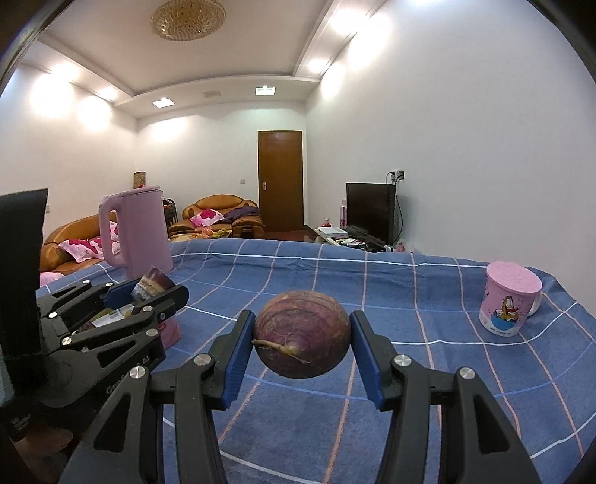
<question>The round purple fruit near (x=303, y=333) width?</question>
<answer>4.6 cm.</answer>
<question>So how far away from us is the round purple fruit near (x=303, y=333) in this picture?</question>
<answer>9.4 cm.</answer>
